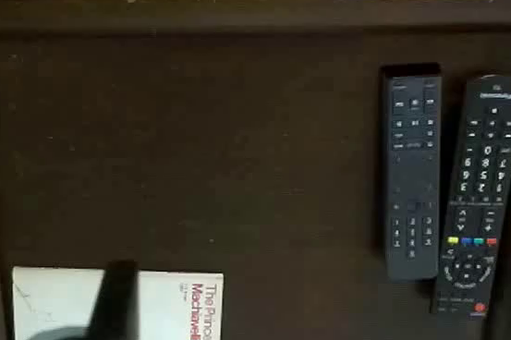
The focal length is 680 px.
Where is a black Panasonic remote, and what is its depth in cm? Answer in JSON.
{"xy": [495, 92], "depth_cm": 53.4}
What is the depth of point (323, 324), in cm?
62.6
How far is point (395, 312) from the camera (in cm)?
62.2
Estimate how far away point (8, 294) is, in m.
0.613
